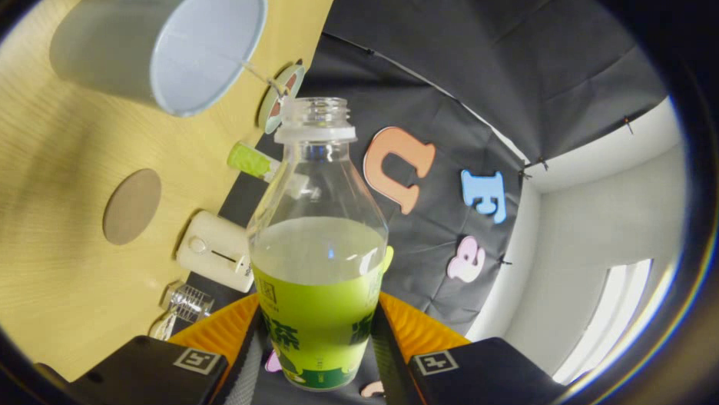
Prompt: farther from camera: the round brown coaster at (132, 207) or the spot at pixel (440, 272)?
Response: the spot at pixel (440, 272)

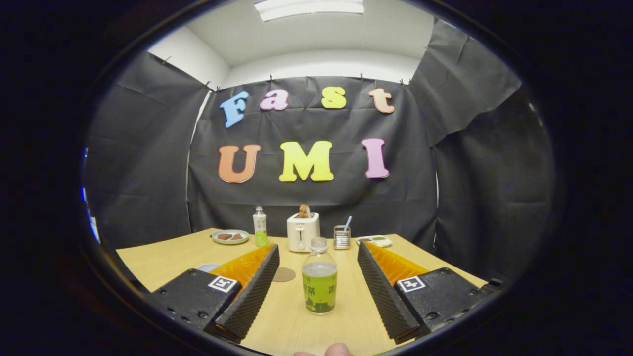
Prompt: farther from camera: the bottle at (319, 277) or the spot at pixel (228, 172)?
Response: the spot at pixel (228, 172)

